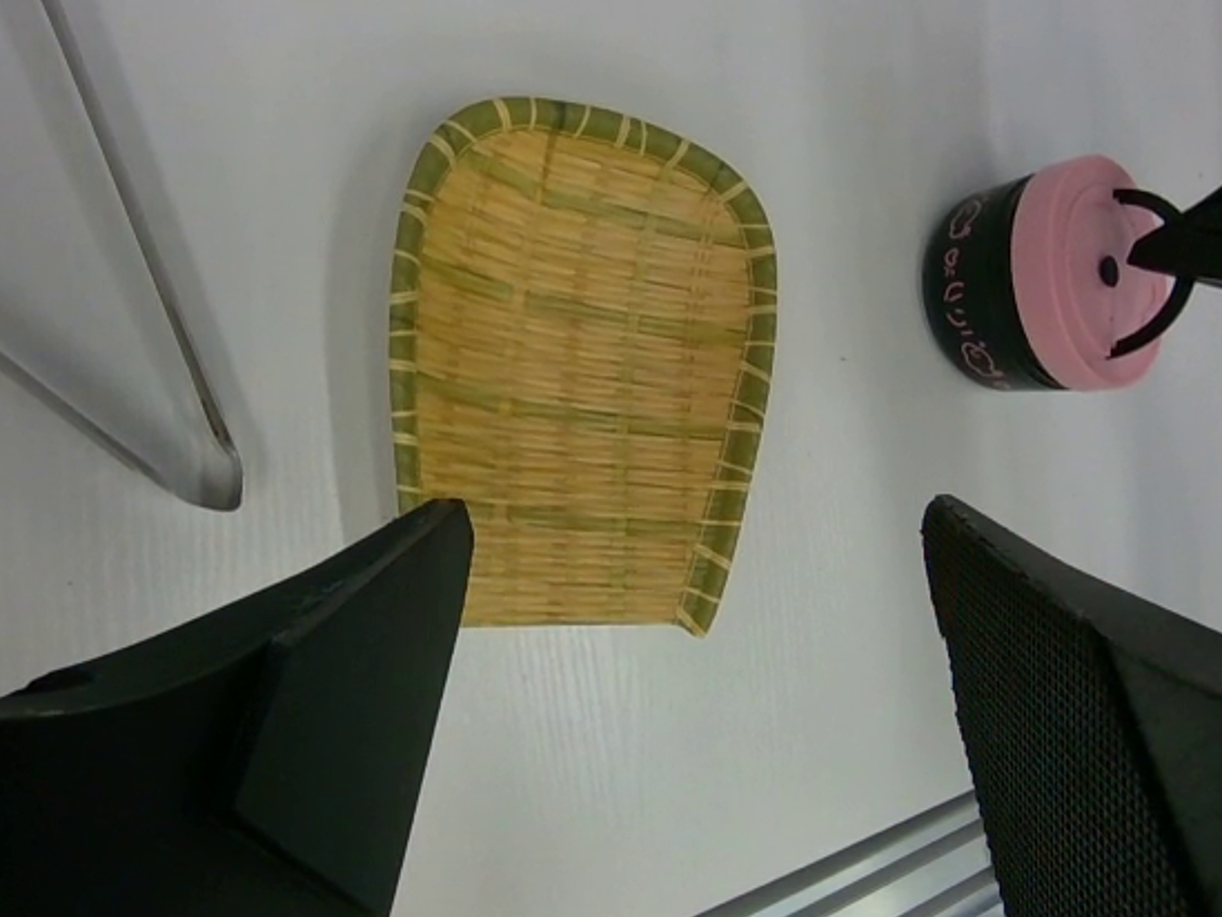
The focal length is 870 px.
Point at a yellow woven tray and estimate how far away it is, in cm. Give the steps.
Pixel: (586, 272)
Edges: (570, 621), (590, 107)
Size in the image = sqrt((590 - 570)^2 + (621 - 107)^2) = 514 px
Actual size ≈ 20.6 cm
Distance = focal length * actual size / size in the image = 870 * 20.6 / 514 = 34.9 cm
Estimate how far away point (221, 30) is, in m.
0.311
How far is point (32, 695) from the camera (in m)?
0.071
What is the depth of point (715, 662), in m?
0.411
